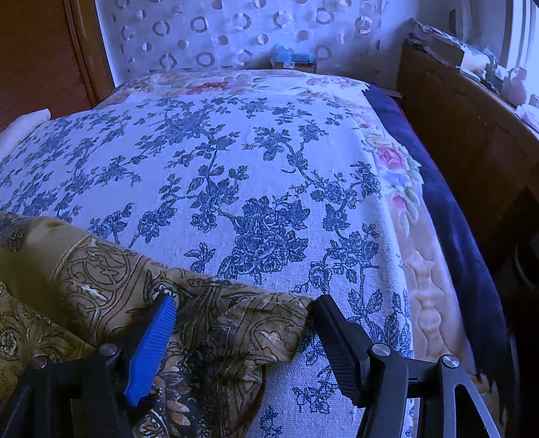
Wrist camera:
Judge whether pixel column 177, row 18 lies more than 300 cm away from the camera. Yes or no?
no
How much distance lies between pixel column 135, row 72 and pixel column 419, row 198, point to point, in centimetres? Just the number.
225.5
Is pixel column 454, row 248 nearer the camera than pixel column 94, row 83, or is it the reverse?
pixel column 454, row 248
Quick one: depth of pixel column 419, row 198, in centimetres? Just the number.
55.2
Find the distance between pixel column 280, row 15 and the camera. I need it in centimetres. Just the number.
146.2
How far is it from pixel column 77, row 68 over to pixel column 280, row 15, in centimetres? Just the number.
140.6
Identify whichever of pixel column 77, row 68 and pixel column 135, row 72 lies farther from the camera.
pixel column 135, row 72
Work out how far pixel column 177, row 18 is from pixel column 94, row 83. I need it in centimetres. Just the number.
93.4
